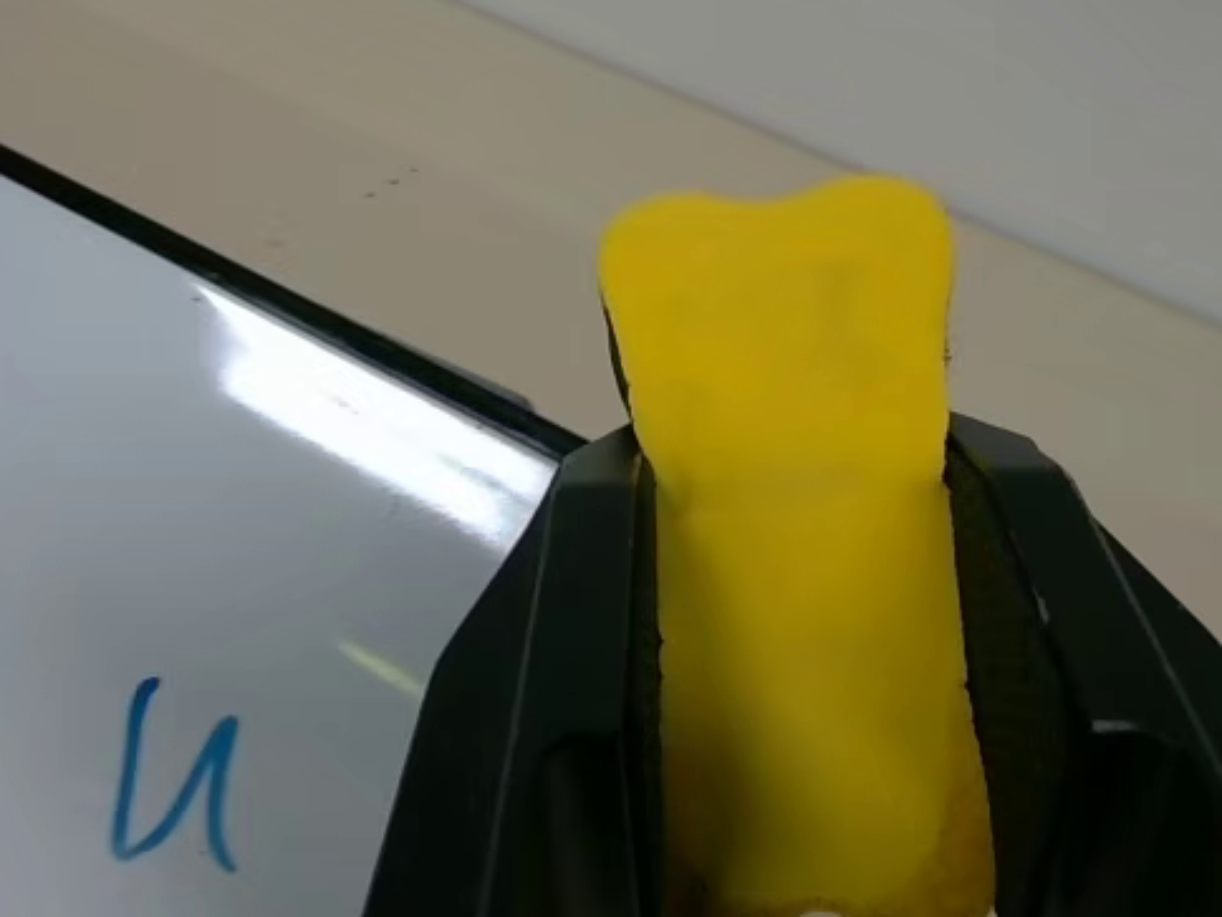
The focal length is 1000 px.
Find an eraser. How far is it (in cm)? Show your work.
Position in the image: (804, 546)
Edges: (770, 201), (820, 909)
Size in pixels = √((820 − 770)² + (909 − 201)²) = 710 px
Physical size ≈ 6.4 cm
Depth = focal length × physical size / size in pixels = 1000 × 6.4 / 710 = 9.0 cm
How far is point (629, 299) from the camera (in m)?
0.096
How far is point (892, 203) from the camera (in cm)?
10.1
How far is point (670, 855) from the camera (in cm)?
7.8
